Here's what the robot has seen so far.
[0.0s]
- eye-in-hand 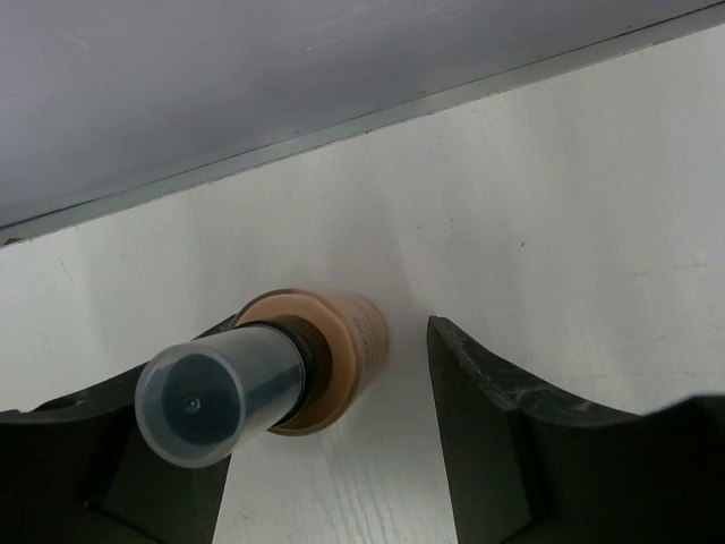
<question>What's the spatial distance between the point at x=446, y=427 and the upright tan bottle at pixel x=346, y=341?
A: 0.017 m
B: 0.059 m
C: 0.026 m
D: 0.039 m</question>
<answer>D</answer>
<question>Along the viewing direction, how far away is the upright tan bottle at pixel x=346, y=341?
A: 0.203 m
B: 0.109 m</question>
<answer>B</answer>
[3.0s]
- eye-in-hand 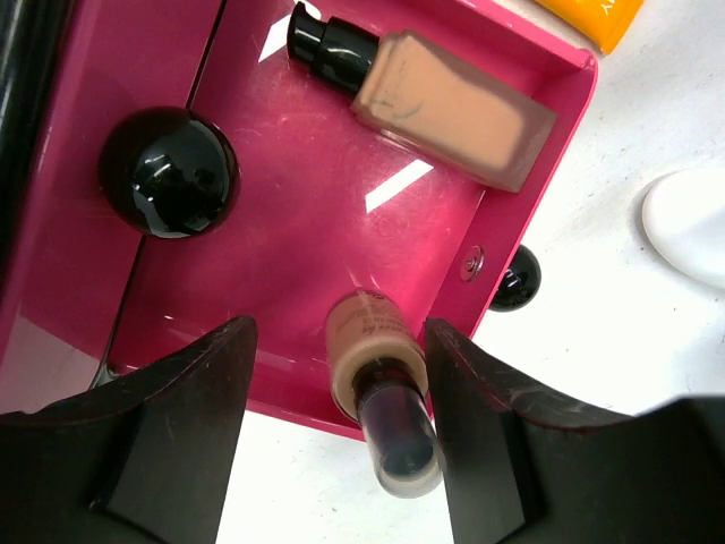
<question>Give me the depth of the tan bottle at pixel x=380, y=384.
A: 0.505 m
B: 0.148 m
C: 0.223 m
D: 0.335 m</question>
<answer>B</answer>
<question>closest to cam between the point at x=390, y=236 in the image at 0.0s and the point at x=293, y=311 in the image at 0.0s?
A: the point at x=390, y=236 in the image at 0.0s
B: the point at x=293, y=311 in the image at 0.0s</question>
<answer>B</answer>
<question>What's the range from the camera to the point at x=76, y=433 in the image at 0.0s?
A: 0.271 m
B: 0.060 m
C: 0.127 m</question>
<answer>B</answer>
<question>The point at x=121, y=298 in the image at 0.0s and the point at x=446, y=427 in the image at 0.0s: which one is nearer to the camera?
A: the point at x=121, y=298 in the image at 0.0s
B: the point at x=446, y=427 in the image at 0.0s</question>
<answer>B</answer>
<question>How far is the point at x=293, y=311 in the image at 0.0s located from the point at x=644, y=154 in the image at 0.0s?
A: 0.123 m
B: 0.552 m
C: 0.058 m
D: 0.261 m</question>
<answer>A</answer>
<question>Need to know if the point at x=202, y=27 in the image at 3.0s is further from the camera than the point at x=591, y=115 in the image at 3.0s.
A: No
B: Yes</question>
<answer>A</answer>
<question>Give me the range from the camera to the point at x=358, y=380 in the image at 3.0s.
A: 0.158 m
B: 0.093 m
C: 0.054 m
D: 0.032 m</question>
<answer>A</answer>
